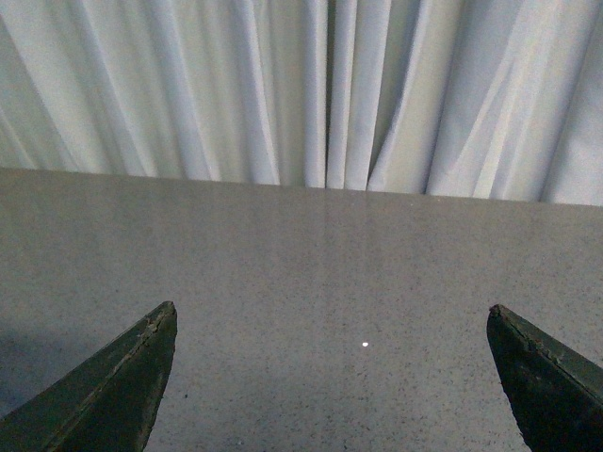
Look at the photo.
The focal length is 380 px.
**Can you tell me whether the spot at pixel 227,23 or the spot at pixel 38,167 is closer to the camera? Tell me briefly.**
The spot at pixel 227,23 is nearer the lens.

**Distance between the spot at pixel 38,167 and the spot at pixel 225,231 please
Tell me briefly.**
About 54.5 cm apart.

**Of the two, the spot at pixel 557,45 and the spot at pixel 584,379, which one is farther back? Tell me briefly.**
My answer is the spot at pixel 557,45.

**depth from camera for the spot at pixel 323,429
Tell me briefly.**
That's 31.2 cm.

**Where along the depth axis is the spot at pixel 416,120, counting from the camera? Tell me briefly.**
Somewhere near 58.9 cm.

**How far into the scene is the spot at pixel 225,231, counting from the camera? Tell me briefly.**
I'd say 58.0 cm.

